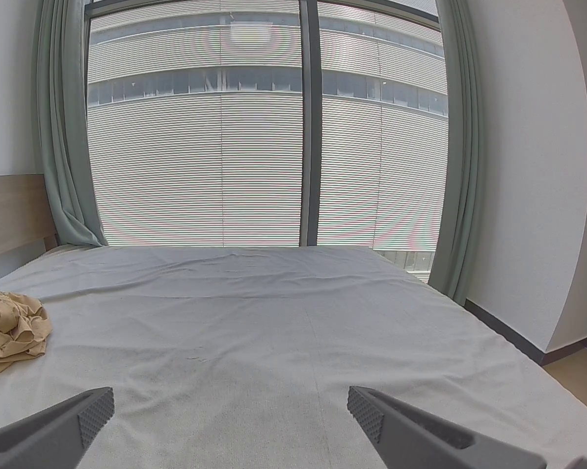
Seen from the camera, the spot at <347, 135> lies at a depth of 1.50 meters.
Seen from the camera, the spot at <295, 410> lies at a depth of 0.36 meters.
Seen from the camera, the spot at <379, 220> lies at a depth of 1.63 meters.
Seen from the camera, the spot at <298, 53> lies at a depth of 1.45 meters.
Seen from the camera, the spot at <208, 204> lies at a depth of 1.46 meters.
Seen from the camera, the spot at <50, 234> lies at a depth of 1.09 meters.
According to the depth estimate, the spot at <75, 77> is 0.99 meters from the camera.
